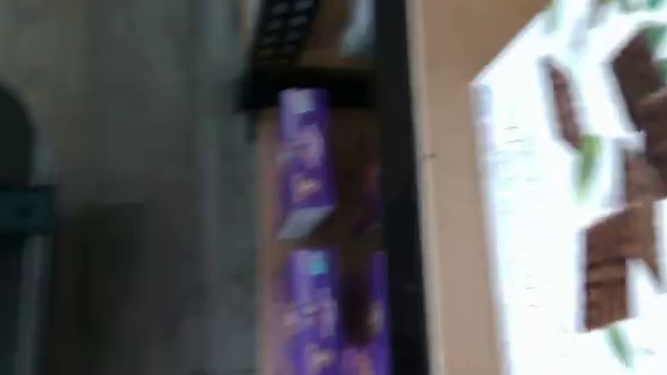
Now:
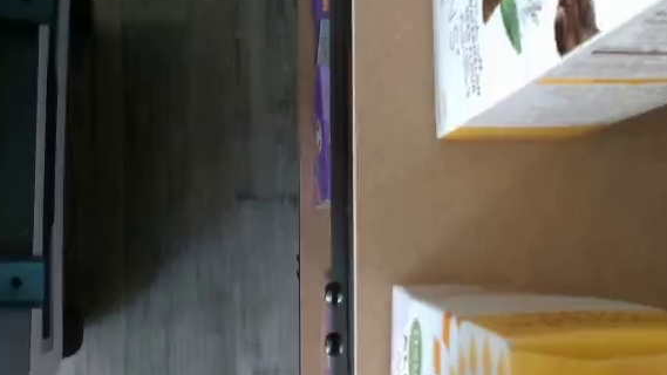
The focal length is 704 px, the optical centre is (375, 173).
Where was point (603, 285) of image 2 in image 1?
out of view
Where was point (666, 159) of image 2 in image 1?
out of view
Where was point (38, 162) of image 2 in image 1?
[24, 368]
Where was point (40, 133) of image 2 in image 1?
[27, 338]
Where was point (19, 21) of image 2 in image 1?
[14, 233]
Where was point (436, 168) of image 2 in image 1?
out of view
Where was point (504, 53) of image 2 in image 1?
[609, 368]
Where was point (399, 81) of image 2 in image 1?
[473, 345]
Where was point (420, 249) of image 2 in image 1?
out of view
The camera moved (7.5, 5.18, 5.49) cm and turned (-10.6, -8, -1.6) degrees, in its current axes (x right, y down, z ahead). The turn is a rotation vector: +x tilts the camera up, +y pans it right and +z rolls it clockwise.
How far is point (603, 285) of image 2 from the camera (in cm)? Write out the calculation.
Same point in image 1: out of view, so can't triangulate
Depth by eye ≈ 25.0 cm
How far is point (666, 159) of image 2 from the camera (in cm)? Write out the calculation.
Same point in image 1: out of view, so can't triangulate
Depth by eye ≈ 25.7 cm
